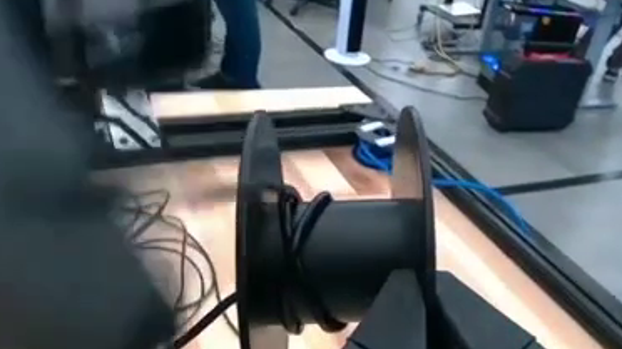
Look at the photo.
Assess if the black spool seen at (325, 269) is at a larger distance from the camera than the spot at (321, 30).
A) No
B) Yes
A
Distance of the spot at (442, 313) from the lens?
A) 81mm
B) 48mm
A
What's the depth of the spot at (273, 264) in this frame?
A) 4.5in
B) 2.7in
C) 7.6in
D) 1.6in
A
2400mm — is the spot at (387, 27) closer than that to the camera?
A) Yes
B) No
B
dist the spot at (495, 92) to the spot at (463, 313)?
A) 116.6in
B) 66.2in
A
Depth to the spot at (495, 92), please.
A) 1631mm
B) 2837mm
B
